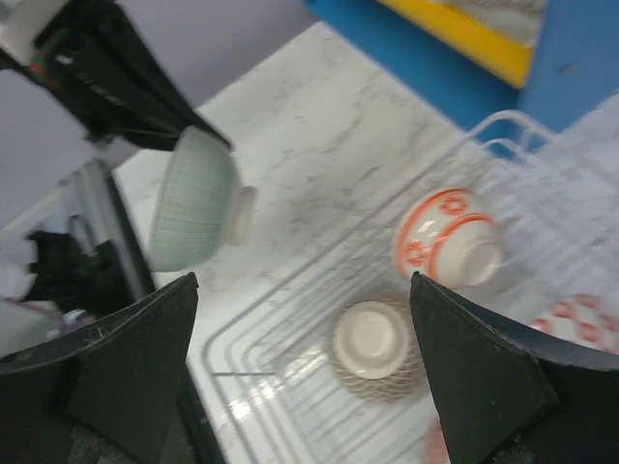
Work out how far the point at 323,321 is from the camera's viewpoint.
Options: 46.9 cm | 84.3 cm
46.9 cm
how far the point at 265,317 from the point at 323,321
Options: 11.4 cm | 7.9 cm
7.9 cm
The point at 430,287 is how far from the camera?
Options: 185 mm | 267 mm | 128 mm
128 mm
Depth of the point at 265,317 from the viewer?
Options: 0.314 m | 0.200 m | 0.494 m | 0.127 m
0.494 m
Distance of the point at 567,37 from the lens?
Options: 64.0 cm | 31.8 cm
31.8 cm
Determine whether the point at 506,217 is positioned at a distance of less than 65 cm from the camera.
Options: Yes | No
Yes
